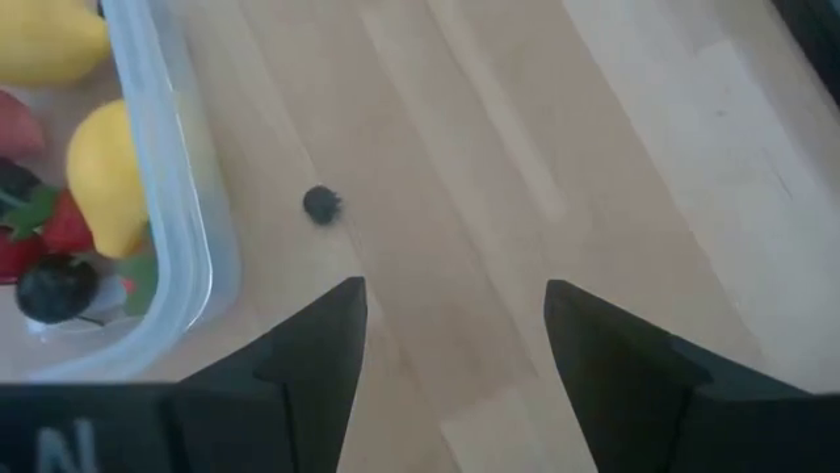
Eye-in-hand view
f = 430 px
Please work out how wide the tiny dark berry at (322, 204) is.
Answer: 0.6 inches
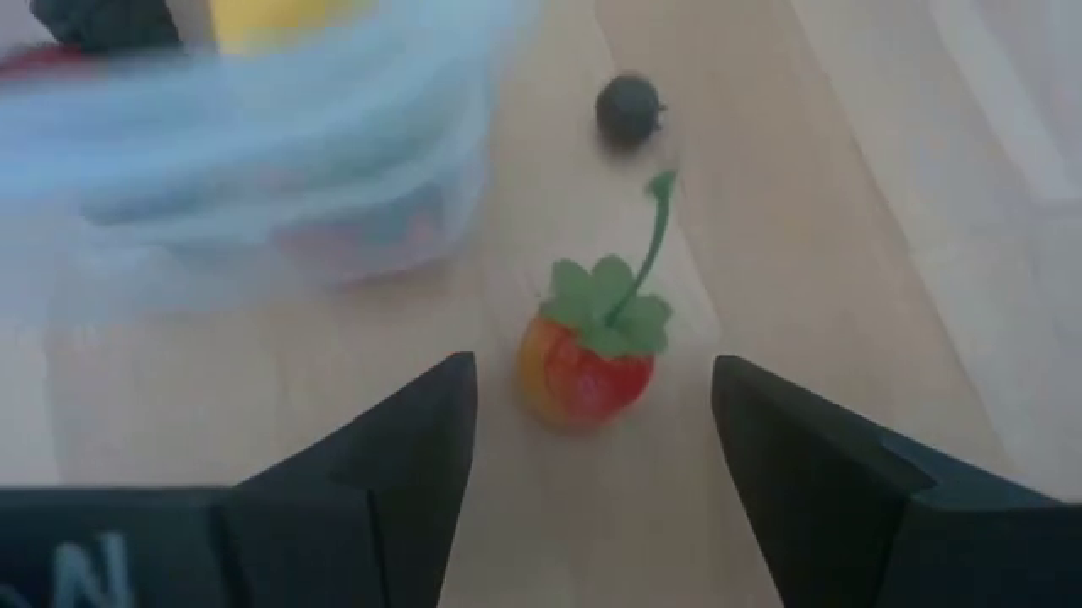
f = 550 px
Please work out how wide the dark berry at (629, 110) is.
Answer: 0.7 inches
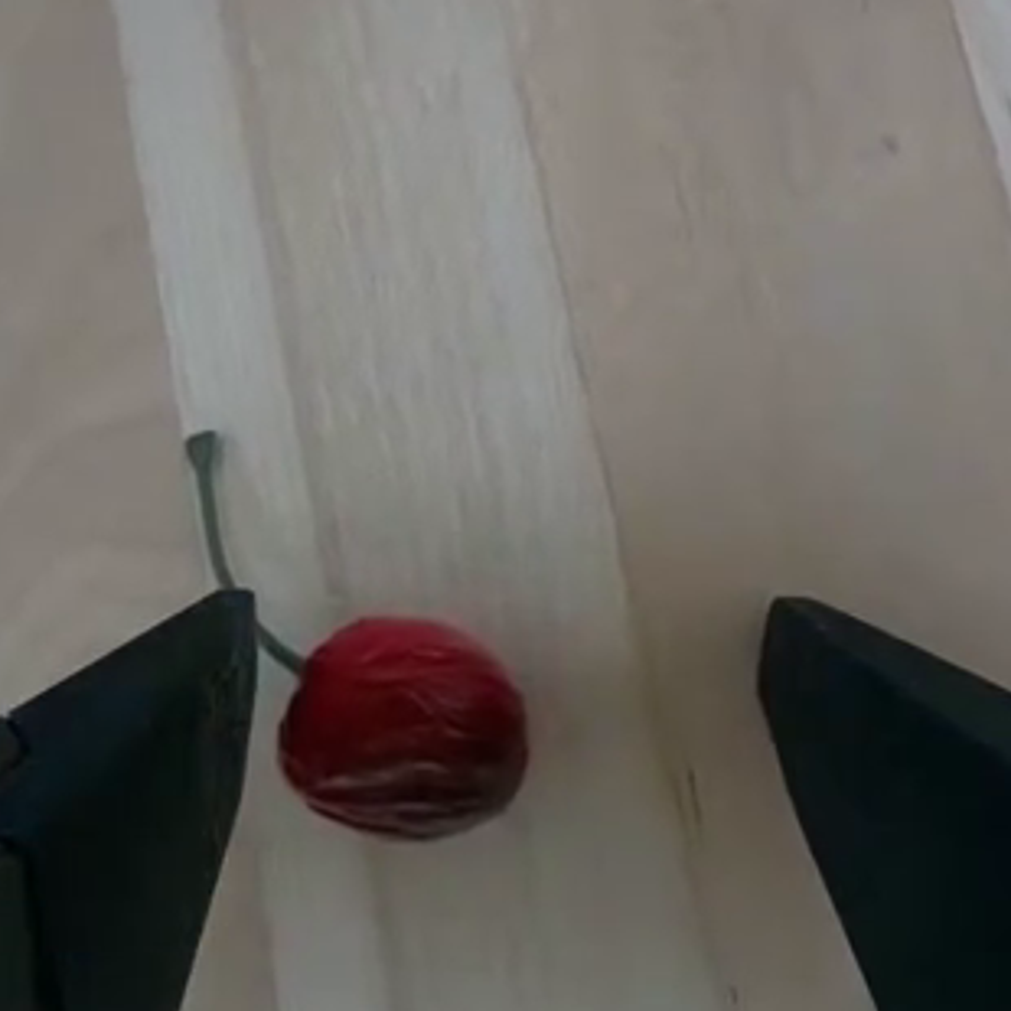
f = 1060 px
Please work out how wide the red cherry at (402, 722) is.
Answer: 0.9 inches
